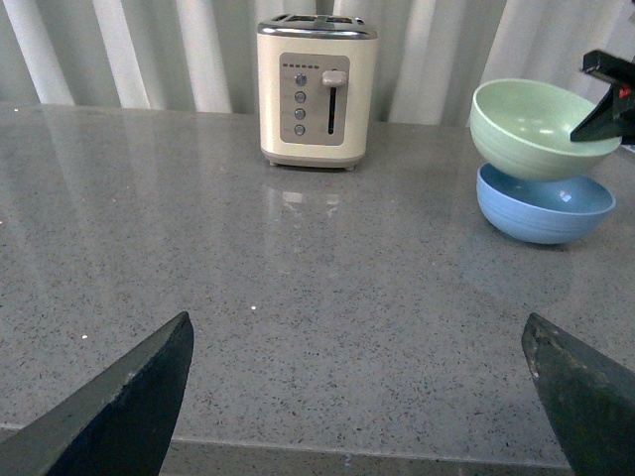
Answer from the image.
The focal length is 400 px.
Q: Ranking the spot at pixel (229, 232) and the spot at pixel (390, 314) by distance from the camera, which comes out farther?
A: spot at pixel (229, 232)
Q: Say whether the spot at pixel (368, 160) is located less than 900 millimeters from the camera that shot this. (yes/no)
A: yes
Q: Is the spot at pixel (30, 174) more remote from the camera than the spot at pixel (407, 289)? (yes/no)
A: yes
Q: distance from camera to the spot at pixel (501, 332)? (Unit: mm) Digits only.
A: 304
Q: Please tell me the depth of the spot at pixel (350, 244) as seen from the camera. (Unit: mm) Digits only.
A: 403
